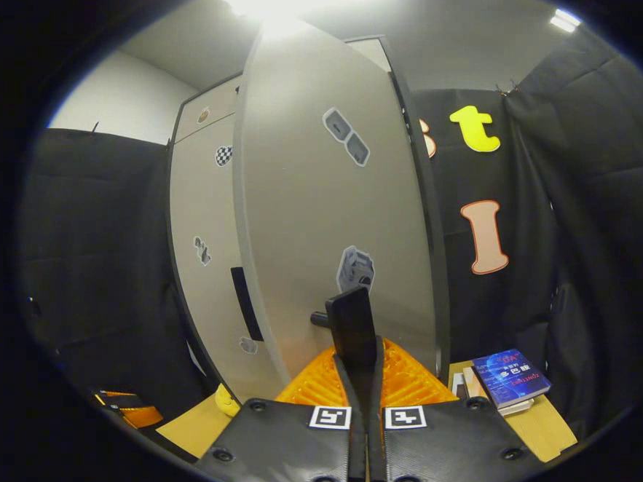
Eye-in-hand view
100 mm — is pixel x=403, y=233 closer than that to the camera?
No.
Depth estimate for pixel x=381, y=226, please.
Looks like 218 mm.
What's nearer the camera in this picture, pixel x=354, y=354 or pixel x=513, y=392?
Going with pixel x=354, y=354.
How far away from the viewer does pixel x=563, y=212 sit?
It's roughly 495 mm from the lens.
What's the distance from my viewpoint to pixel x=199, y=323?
Its depth is about 452 mm.
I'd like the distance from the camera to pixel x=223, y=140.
The camera is 404 mm from pixel x=223, y=140.
